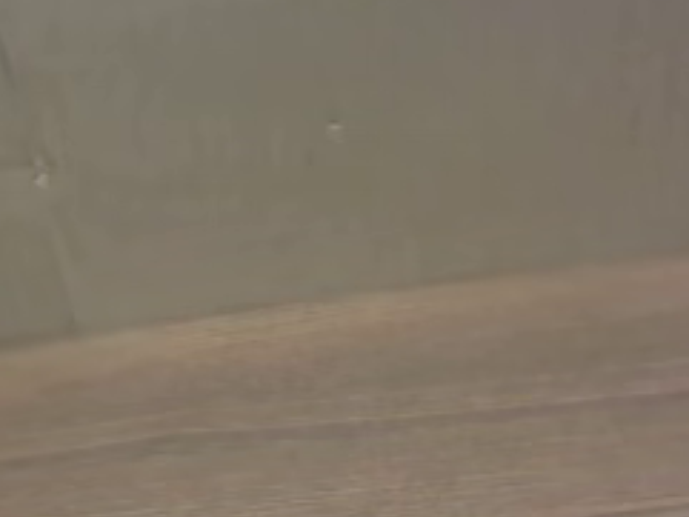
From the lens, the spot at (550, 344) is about 54.7 cm away.
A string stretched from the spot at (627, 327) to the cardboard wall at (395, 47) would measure 21.0 cm.
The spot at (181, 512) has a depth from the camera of 42.4 cm.
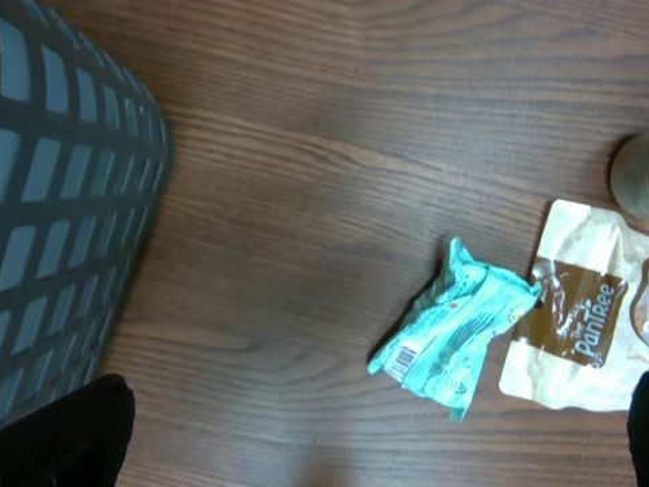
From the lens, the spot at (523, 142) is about 31.3 cm away.
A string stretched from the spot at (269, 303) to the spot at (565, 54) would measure 28.8 cm.
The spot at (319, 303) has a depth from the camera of 34.1 cm.
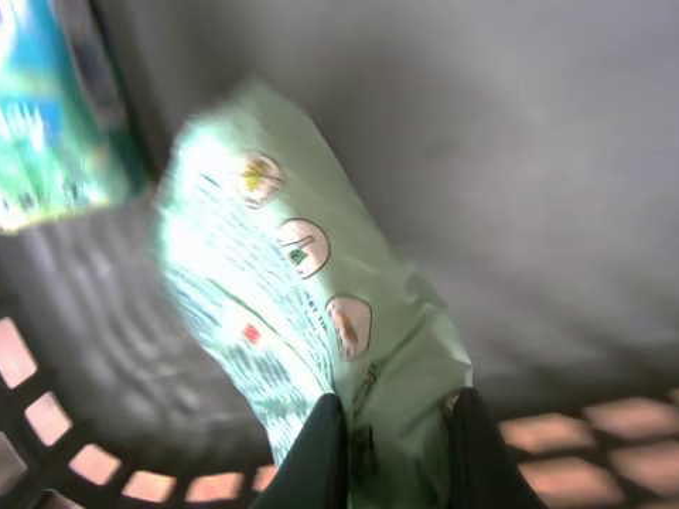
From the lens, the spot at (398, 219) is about 18.3 cm away.
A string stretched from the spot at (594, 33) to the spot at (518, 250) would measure 8.4 cm.
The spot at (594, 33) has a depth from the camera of 15.3 cm.
